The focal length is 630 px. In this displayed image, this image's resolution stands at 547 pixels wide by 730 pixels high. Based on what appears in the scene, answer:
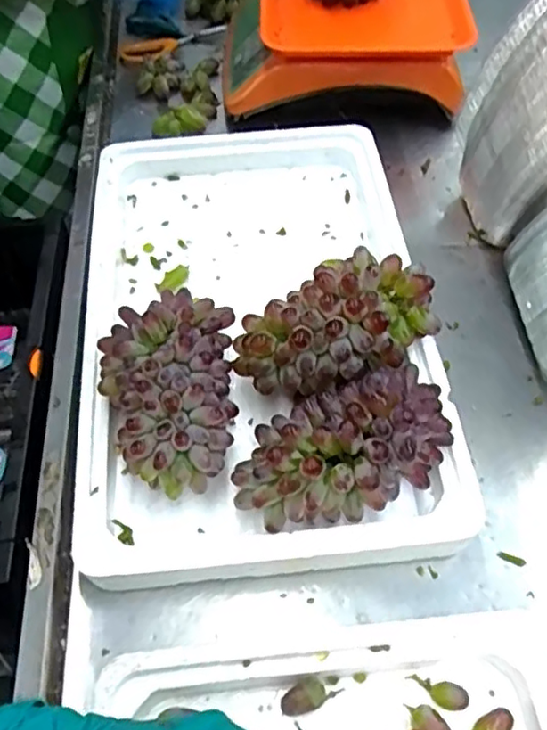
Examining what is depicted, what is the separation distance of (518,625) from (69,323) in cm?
44.8

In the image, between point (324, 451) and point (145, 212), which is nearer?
point (324, 451)

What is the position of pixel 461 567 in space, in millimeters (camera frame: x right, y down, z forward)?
(147, 158, 500)

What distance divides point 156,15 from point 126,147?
31.1 cm

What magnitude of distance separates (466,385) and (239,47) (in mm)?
547

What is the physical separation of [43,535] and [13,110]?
23.17 inches

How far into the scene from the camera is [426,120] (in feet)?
2.659

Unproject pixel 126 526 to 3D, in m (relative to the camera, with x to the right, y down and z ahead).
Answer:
(-0.116, 0.126, 0.496)

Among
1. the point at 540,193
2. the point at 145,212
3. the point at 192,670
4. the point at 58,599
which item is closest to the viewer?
the point at 192,670

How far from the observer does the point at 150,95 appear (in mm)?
847

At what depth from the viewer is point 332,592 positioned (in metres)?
0.489

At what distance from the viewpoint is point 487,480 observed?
21.20 inches

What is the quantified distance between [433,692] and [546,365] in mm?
302

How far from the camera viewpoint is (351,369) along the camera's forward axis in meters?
0.504

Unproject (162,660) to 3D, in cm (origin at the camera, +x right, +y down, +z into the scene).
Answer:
(-7.3, 19.4, 41.6)

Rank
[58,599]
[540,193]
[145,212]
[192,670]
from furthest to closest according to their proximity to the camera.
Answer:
[145,212], [540,193], [58,599], [192,670]

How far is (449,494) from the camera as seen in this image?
0.490m

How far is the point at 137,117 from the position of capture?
0.820 meters

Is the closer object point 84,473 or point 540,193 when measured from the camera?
point 84,473

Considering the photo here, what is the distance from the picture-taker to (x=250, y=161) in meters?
0.730

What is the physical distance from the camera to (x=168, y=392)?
47.4cm

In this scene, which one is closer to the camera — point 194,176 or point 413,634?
point 413,634

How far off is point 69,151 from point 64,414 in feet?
1.649
